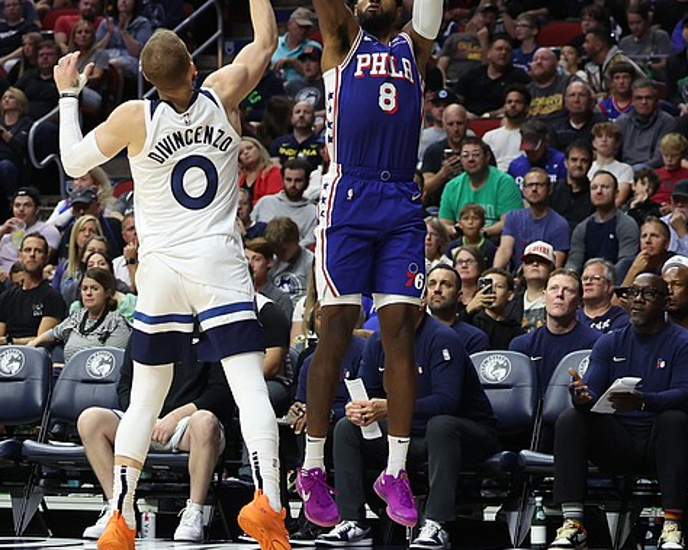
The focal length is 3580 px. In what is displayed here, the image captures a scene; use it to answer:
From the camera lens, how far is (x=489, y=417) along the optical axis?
1774 centimetres

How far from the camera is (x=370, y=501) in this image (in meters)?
18.1

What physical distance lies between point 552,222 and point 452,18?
752cm

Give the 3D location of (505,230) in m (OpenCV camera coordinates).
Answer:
(1.06, -0.29, 23.37)

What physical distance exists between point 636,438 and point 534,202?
627 centimetres

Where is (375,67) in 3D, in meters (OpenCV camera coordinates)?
(0.12, -0.83, 14.30)

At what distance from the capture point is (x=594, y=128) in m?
24.4

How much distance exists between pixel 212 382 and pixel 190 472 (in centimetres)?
103

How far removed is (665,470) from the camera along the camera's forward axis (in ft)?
54.1

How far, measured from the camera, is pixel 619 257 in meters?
22.4

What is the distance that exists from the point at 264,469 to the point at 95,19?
1913 centimetres

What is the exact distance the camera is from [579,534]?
16.4 metres

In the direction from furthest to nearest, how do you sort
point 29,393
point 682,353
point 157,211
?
point 29,393
point 682,353
point 157,211

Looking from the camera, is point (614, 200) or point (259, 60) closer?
point (259, 60)

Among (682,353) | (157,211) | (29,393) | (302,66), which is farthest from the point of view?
(302,66)

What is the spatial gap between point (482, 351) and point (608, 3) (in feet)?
33.1

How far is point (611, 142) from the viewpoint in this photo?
2416 centimetres

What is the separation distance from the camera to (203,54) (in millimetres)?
33138

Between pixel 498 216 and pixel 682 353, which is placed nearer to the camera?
pixel 682 353

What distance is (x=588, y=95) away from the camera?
83.8 ft

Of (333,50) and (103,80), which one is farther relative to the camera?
(103,80)

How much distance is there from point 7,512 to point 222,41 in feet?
41.2

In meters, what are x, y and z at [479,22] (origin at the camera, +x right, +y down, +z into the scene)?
(1.10, -2.05, 29.11)
